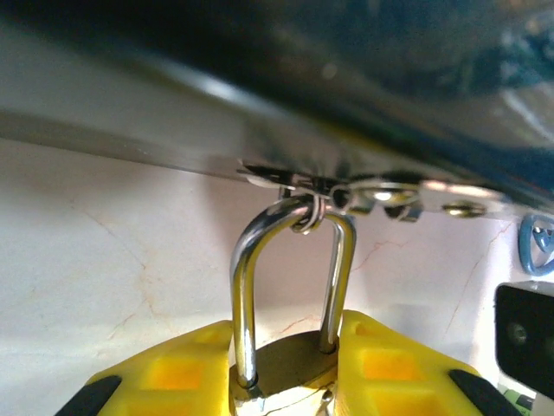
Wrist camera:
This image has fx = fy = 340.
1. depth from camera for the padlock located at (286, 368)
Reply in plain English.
Roughly 0.081 m.
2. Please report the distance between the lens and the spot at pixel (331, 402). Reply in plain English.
0.085 m.
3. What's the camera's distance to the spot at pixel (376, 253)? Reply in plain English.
Roughly 0.163 m from the viewpoint.
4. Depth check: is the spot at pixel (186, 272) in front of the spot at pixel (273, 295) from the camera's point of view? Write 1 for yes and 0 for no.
1
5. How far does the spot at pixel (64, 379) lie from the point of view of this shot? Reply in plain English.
0.085 m.
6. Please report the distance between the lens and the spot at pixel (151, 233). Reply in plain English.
0.096 m.
